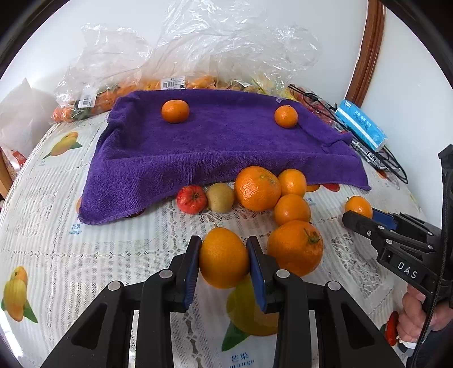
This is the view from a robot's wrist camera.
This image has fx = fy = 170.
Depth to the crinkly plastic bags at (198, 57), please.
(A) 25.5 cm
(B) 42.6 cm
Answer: (A)
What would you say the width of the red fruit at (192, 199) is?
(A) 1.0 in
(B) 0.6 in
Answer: (A)
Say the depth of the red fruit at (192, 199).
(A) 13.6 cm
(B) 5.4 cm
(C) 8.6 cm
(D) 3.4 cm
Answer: (A)
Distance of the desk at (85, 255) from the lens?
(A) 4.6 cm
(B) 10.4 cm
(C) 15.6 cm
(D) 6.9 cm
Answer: (B)
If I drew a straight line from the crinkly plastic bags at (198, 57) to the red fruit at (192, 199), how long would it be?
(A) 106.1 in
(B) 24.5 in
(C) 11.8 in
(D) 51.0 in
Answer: (C)
